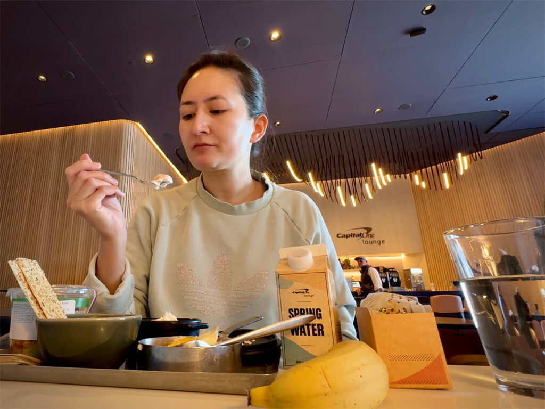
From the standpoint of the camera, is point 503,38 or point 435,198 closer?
point 503,38

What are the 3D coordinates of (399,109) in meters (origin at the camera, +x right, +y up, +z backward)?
(1.83, 1.37, -4.18)

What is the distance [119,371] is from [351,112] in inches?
170

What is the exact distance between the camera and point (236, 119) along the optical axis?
0.92 meters

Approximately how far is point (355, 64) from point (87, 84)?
3.09 metres

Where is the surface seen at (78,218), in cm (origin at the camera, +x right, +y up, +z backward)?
(-255, -18, -381)

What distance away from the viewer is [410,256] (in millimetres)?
6816

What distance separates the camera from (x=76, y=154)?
160 inches

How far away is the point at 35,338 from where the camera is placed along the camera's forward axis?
483 mm

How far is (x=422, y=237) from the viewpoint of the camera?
6.62 metres

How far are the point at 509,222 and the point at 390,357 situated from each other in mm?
241

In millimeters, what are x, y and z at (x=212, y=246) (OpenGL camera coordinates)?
(-207, -145, -993)

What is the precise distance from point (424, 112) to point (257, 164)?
385 centimetres

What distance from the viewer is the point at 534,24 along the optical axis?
117 inches

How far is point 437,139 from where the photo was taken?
5031 millimetres

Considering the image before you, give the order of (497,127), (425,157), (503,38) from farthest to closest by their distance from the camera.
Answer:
(425,157)
(497,127)
(503,38)

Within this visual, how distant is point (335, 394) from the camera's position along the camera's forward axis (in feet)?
0.95

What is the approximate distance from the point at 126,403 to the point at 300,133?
454cm

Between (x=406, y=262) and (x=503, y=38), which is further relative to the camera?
(x=406, y=262)

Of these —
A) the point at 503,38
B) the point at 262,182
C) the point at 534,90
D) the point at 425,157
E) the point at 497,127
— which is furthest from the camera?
the point at 425,157

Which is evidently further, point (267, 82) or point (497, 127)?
point (497, 127)

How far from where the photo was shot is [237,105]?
0.95 meters

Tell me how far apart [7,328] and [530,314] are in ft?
10.2
